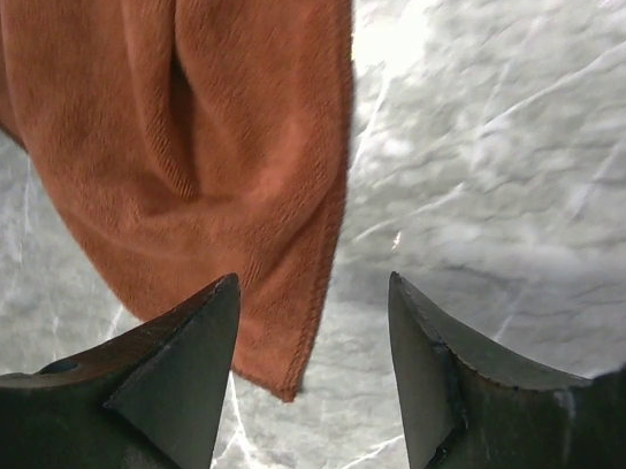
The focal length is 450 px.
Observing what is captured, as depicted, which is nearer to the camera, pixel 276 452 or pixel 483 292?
pixel 483 292

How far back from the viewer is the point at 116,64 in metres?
0.192

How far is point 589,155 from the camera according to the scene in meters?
0.139

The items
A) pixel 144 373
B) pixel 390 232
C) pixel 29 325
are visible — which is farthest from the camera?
pixel 29 325

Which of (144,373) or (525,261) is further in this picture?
(525,261)

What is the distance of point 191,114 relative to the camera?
186mm

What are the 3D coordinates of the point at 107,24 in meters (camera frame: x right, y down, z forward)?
(-0.085, -0.087, 0.188)

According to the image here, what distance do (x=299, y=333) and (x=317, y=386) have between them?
0.086ft

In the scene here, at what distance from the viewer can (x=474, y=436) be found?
60 mm

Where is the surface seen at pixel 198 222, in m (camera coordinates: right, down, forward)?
(-0.048, -0.005, 0.192)

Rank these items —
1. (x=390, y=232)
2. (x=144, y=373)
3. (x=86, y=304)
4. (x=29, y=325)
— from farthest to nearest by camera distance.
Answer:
(x=29, y=325)
(x=86, y=304)
(x=390, y=232)
(x=144, y=373)

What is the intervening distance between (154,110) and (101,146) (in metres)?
0.037

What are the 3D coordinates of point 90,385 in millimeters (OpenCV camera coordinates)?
(-31, 21, 63)

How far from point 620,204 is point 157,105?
0.170m

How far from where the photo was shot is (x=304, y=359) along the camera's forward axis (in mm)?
197

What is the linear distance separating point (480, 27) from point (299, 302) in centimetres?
12.1

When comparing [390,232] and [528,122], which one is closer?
[528,122]

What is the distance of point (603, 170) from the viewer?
5.45 inches

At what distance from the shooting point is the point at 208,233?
191mm

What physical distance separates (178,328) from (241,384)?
0.126 metres

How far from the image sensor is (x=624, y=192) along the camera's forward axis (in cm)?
13.8

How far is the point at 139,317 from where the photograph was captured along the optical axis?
0.742 ft

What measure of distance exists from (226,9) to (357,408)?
0.169 m
